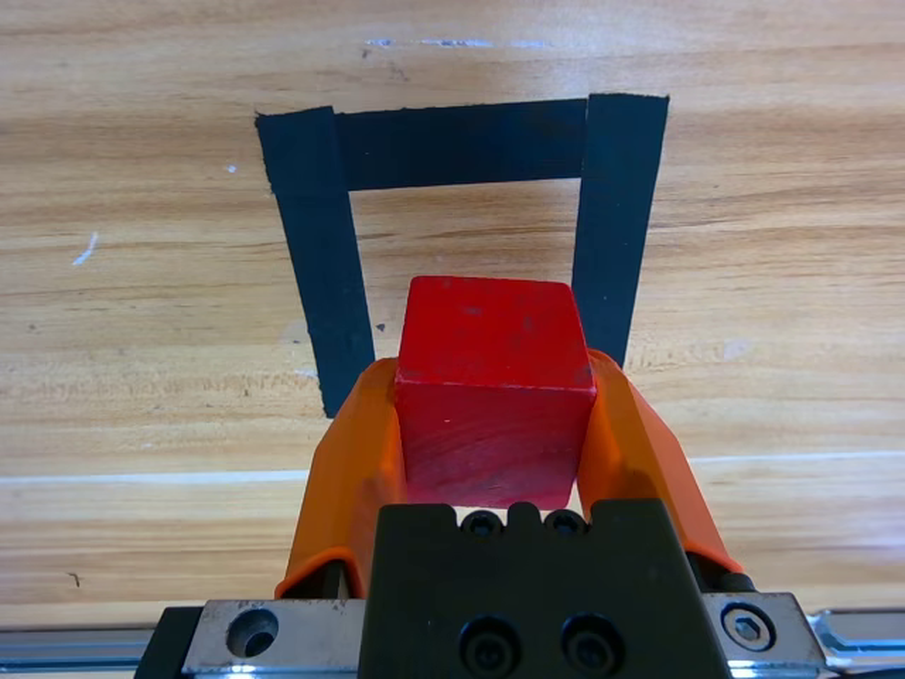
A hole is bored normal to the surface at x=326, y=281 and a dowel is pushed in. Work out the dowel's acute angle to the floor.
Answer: 90°
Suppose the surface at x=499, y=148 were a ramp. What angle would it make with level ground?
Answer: 0°
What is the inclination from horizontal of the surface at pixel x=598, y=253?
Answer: 0°
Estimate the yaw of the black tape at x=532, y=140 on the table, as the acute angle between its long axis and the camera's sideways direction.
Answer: 3°
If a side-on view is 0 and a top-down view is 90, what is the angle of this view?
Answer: 55°
